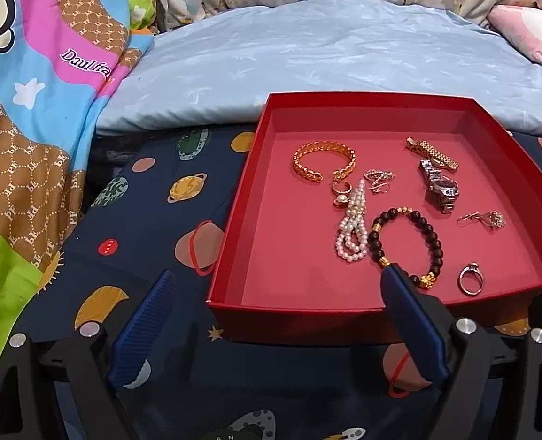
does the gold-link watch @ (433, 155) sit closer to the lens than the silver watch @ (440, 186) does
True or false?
false

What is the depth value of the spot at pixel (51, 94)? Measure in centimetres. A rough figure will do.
31

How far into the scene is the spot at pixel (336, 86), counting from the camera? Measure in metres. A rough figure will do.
0.32

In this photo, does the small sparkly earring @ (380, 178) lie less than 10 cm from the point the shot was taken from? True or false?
false

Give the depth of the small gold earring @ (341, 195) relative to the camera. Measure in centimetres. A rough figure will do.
23

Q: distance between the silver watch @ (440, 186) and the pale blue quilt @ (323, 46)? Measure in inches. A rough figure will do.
15

